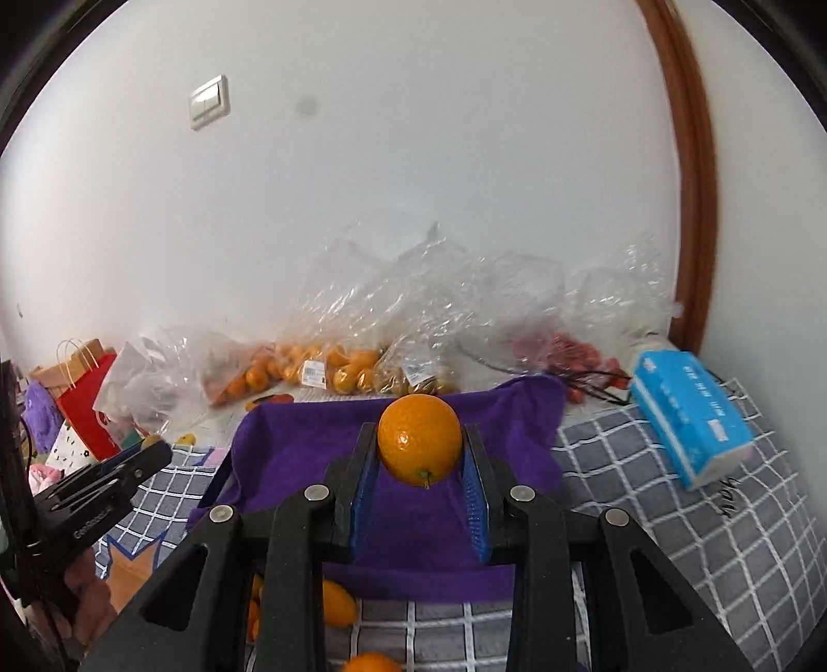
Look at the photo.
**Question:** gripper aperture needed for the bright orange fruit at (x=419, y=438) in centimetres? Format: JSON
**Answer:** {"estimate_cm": 2.9}

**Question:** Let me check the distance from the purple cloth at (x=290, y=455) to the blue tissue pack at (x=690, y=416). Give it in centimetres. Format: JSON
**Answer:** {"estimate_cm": 42.8}

